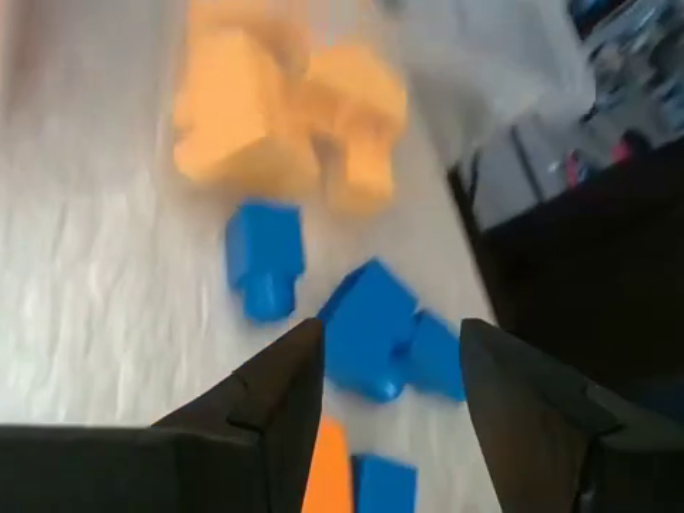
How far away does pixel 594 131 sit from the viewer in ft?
8.585

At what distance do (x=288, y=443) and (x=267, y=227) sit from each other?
174 mm

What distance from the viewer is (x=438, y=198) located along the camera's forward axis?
0.370 m

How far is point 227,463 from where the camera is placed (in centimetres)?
4.7

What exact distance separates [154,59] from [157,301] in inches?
5.98

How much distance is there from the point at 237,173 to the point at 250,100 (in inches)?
1.49

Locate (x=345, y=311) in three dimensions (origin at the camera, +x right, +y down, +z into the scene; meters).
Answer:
(0.002, 0.028, 0.239)

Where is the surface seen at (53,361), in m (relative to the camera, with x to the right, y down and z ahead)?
(-0.121, 0.044, 0.191)

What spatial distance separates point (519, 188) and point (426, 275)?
5.897ft

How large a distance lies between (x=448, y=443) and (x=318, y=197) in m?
0.176

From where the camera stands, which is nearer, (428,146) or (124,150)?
(124,150)

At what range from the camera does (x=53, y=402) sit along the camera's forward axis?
0.607ft

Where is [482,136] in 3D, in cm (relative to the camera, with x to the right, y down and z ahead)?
(11.5, -9.9, 37.9)

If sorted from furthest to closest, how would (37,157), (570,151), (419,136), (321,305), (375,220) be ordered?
(570,151) > (419,136) > (375,220) > (321,305) > (37,157)

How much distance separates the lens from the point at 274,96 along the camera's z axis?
0.775 feet

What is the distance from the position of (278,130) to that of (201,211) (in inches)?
2.53

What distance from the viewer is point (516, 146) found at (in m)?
2.090

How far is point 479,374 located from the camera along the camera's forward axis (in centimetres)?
9.1

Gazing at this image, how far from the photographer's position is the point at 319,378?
0.311 feet

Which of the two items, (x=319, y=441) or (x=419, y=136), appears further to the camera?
(x=419, y=136)

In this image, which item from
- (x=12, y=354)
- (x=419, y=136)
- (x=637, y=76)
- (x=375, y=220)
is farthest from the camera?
(x=637, y=76)

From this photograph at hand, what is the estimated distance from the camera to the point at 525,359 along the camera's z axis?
0.266 ft

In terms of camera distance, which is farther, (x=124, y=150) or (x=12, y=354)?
(x=124, y=150)
